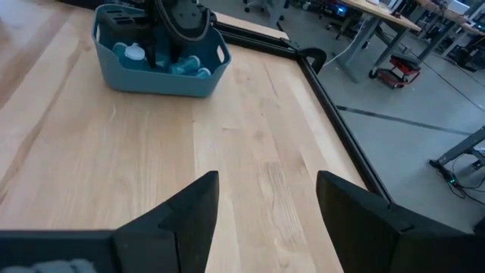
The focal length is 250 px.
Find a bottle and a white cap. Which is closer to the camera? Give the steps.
Bottle: at (187, 64), depth ≈ 44.7 cm
White cap: at (133, 51), depth ≈ 36.2 cm
Comparison: 36.2 < 44.7
Closer to the camera: white cap
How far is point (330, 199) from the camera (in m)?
0.091
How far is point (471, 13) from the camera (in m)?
3.117
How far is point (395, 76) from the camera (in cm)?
338.7
